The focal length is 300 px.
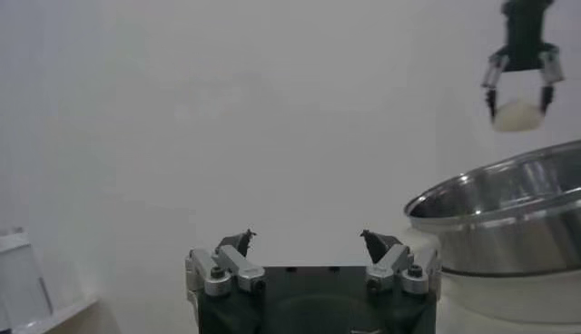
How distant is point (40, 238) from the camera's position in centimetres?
64.5

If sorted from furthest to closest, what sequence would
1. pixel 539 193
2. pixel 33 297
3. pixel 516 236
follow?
pixel 33 297
pixel 539 193
pixel 516 236

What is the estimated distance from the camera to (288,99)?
2.152ft

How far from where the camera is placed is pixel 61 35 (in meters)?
0.613

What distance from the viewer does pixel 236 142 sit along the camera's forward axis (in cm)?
65.6

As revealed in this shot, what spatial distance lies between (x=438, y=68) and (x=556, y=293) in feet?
1.804

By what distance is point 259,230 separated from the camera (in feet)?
2.212

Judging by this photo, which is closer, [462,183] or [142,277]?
[462,183]

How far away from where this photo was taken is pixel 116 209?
65.0 centimetres

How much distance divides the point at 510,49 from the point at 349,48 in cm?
29.6

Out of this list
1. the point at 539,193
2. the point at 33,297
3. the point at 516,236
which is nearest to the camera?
the point at 516,236

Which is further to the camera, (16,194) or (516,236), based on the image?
(16,194)

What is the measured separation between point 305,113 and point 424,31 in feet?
1.084

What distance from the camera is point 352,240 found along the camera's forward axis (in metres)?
0.691

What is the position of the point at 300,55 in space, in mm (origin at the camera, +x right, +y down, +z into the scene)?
(17, -245, 649)

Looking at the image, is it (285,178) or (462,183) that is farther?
(285,178)

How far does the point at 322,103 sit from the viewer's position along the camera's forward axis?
66.3 centimetres

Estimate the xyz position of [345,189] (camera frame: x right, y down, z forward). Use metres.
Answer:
(0.121, 0.047, 0.682)

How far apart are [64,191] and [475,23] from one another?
1007 mm

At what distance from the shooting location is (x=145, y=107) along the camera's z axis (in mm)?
636

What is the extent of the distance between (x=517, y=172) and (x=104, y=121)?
80.1 cm

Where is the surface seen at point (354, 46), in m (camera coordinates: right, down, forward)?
(0.137, -0.268, 0.656)

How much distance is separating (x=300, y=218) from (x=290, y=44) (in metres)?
0.382
